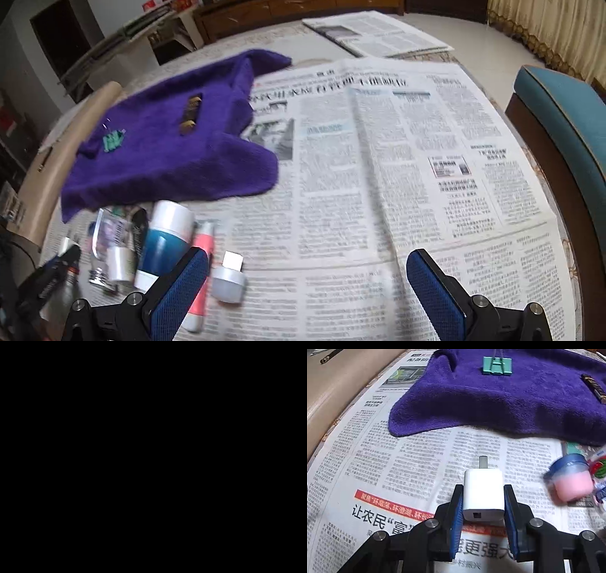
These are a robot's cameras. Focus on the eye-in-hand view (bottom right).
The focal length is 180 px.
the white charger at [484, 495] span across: 2.4 centimetres
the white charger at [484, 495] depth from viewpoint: 9.9 centimetres
